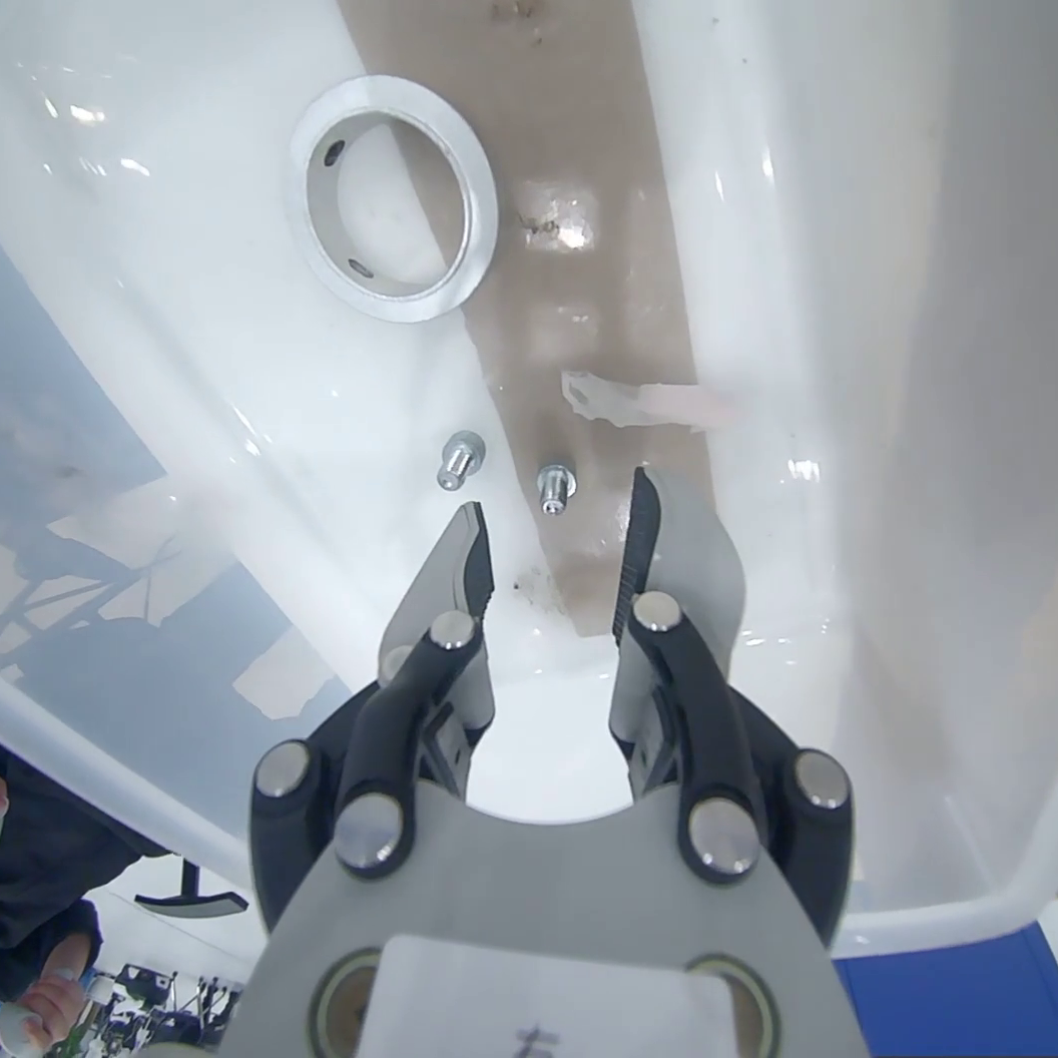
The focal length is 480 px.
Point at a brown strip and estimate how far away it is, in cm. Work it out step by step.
Pixel: (586, 301)
Edge pixels: (464, 318), (676, 239)
Apparent size = sqrt((676 - 464)**2 + (318 - 239)**2) = 226 px
True size ~ 5.8 cm
Depth = focal length * true size / apparent size = 480 * 5.8 / 226 = 12.3 cm
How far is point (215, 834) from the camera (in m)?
0.117
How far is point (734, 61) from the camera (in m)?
0.098
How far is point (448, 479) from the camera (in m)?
0.151
